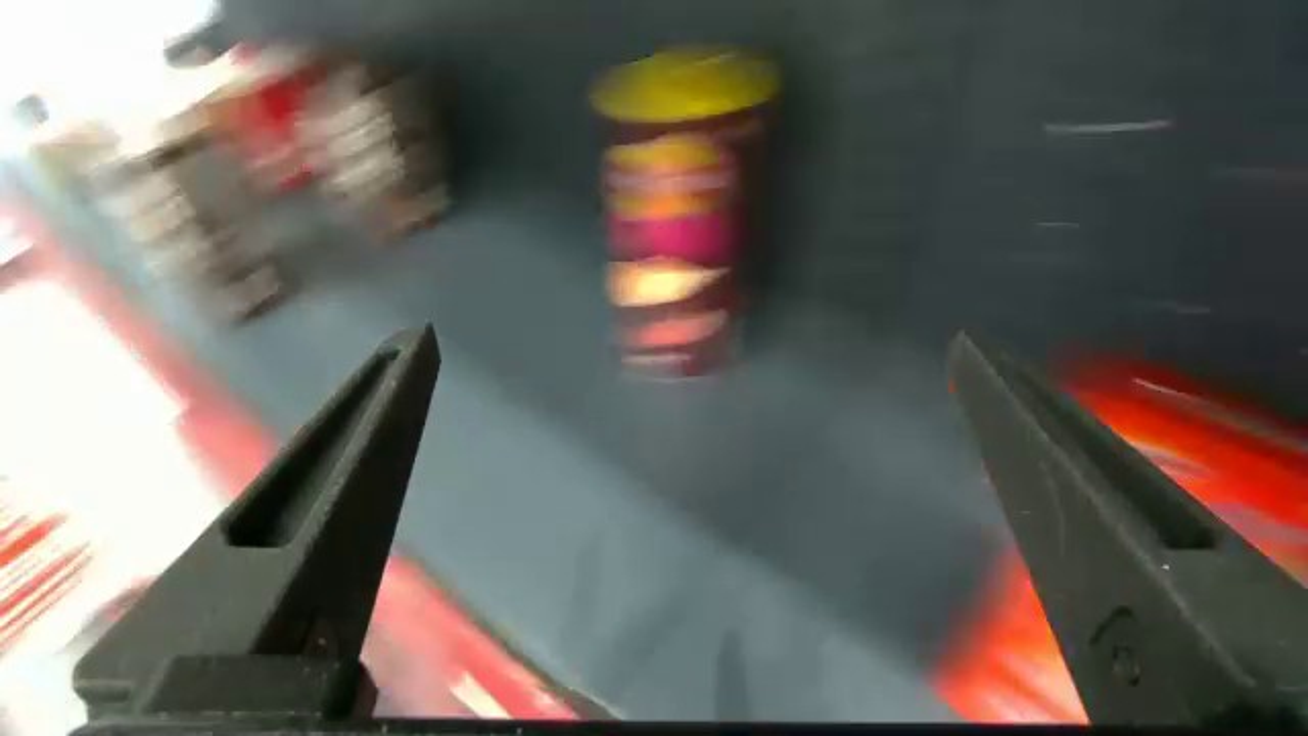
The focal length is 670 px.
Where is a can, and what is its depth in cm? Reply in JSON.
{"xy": [679, 101], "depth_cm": 37.1}
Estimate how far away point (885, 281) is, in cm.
45.7
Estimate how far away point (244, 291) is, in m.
0.525
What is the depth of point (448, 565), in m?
0.397
